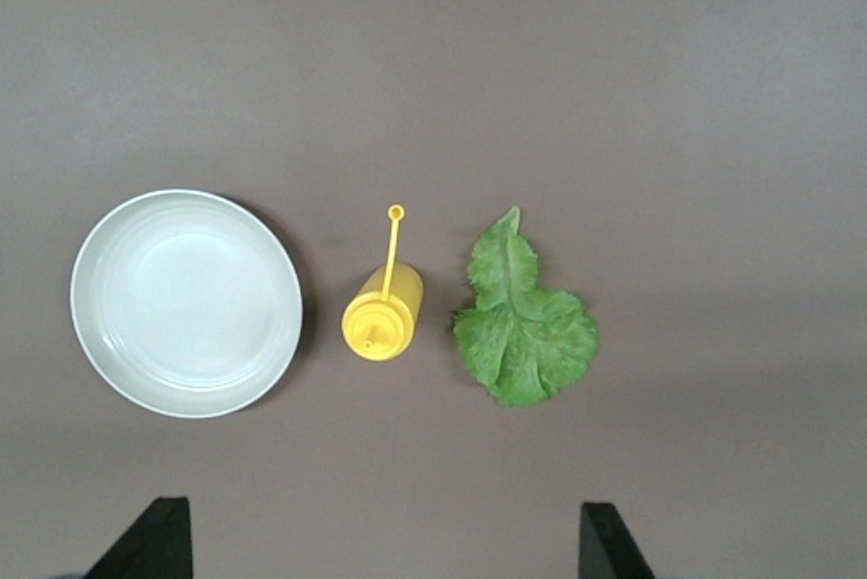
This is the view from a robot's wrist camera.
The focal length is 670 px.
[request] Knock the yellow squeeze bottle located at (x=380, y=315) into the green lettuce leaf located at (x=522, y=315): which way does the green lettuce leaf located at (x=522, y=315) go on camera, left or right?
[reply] right
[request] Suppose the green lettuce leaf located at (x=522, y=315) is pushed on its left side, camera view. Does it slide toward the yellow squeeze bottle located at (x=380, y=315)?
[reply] no
